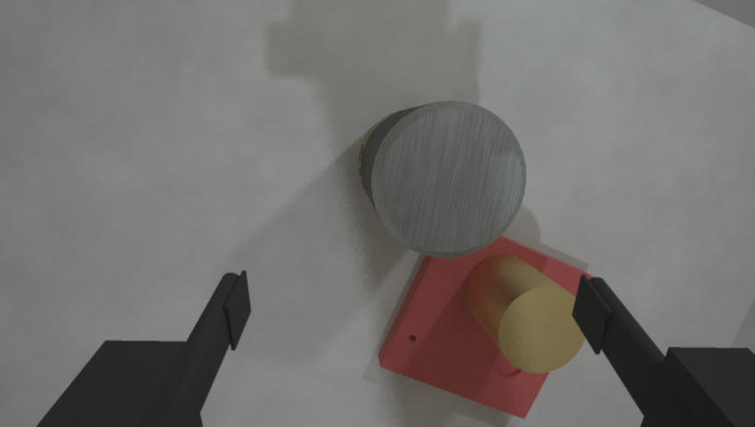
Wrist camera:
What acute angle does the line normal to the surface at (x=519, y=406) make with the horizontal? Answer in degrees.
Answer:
90
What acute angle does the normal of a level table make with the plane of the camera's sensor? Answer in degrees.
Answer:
78
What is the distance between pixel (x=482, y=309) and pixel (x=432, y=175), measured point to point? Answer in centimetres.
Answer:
11.3
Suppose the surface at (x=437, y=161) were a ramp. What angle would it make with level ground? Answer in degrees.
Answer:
0
